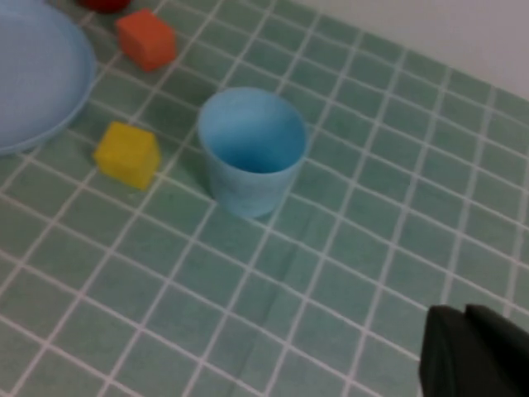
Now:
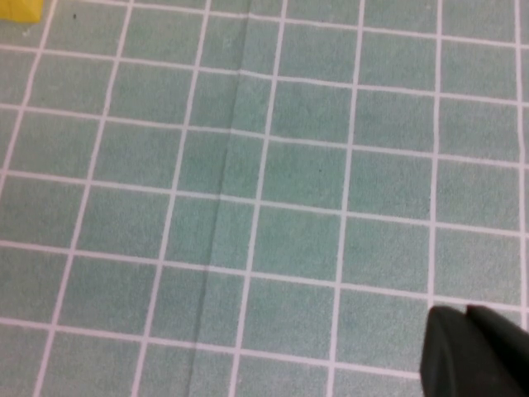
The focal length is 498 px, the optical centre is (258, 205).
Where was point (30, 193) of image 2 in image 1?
[85, 322]
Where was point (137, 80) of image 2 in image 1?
[198, 261]
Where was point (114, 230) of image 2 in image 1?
[136, 377]
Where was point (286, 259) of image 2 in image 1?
out of view
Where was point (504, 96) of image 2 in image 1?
hidden
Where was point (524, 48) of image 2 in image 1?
hidden
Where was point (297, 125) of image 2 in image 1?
[304, 342]
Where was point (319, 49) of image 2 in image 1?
[340, 287]
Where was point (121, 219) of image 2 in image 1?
[145, 370]
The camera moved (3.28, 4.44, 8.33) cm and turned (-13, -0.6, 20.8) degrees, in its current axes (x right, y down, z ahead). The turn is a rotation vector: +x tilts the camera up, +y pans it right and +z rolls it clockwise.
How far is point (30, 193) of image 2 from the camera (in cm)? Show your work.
Same point in image 1: (85, 322)
Lens distortion: small
Corrected for the turn = (85, 322) rotated by (13, 0.6, -20.8) degrees = (128, 259)
Shift in x = 128 - 30 = 98 px
Pixels from centre = 128 - 258 = -130 px
Depth = (focal length * move right - pixels from centre * move ahead) / shift = (498 * 3.28 - (-130) * 8.33) / 98 = (1633.44 - (-1082.9)) / 98 = 2716.34 / 98 = 27.7 cm
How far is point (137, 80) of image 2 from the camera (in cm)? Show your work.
Same point in image 1: (198, 261)
Lens distortion: small
Corrected for the turn = (198, 261) rotated by (13, 0.6, -20.8) degrees = (207, 167)
Shift in y = 167 - 80 = 87 px
Pixels from centre = 167 - 205 = -38 px
Depth = (focal length * move down - pixels from centre * move ahead) / shift = (498 * 4.44 - (-38) * 8.33) / 87 = (2211.12 - (-316.54)) / 87 = 2527.66 / 87 = 29.1 cm
